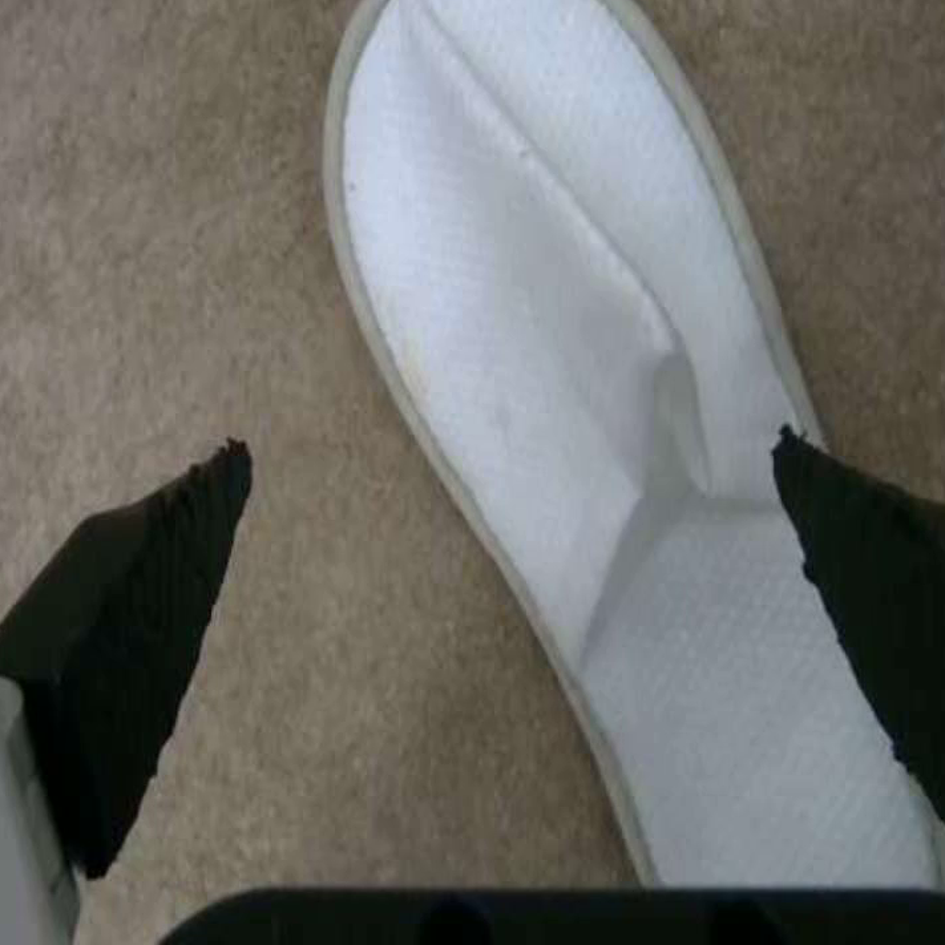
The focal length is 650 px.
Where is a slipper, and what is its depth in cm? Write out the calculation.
Pixel: (557, 282)
Opposite edges: (461, 509), (803, 380)
Span in the image = √((803 − 461)² + (509 − 380)²) = 366 px
Physical span ≈ 10.8 cm
Depth = focal length × physical span ÷ span in the image = 650 × 10.8 ÷ 366 = 19.2 cm
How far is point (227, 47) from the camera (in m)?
0.239
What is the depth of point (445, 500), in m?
0.225
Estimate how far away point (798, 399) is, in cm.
18.8
